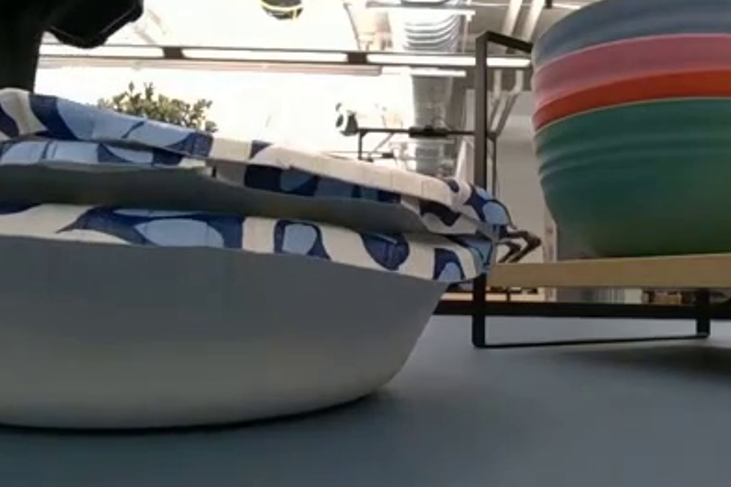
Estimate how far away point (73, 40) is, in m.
0.27
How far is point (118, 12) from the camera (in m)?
0.26
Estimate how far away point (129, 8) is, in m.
0.26
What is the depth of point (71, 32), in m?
0.27
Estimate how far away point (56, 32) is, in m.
0.27
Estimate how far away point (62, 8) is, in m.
0.26
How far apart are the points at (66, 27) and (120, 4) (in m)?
0.03
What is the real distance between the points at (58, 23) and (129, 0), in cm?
3.5
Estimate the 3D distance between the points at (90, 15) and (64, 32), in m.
0.02
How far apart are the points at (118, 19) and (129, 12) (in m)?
0.009
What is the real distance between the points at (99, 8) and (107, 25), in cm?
1.1
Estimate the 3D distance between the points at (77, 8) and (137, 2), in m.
0.03
